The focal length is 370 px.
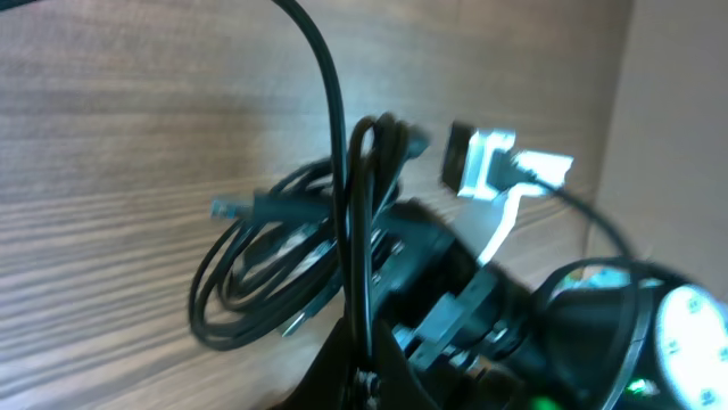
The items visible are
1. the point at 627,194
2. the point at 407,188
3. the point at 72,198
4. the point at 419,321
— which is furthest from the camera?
the point at 627,194

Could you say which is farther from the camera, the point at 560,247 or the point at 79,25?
the point at 560,247

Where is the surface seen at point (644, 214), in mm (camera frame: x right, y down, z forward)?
(520, 16, 680)

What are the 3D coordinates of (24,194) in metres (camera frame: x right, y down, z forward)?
(-0.189, -0.007, 0.203)

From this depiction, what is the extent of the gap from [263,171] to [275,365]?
18.1 cm

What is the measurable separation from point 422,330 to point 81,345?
0.22 meters

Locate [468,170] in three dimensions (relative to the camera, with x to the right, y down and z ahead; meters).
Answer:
(0.056, -0.019, 0.200)

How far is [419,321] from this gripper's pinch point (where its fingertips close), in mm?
100

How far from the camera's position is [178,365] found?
28.0 centimetres

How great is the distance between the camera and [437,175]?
41.6cm

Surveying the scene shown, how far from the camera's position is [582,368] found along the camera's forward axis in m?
0.18

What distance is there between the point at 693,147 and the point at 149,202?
2.583 feet

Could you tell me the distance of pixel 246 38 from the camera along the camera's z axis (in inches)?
10.09

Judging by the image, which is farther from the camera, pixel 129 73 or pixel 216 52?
pixel 216 52

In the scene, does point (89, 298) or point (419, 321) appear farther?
point (89, 298)

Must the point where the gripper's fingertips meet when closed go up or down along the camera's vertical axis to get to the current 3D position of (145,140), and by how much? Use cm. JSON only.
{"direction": "up", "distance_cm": 7.5}

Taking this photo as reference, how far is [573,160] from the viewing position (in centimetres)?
62.8

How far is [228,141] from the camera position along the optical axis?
265 millimetres

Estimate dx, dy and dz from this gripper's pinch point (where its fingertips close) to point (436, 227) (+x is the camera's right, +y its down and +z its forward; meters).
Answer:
(0.038, -0.023, 0.094)

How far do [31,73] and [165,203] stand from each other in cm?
9.7

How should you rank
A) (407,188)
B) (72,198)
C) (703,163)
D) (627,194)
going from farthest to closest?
(627,194), (703,163), (407,188), (72,198)

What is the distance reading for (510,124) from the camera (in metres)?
0.48

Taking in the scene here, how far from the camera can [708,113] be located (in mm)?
588

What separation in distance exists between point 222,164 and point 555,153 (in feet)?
1.70

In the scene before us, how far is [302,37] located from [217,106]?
0.09 meters

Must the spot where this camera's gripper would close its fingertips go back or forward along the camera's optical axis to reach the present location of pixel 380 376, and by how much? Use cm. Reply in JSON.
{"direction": "back", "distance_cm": 3.2}

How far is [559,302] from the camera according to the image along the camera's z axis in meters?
0.21
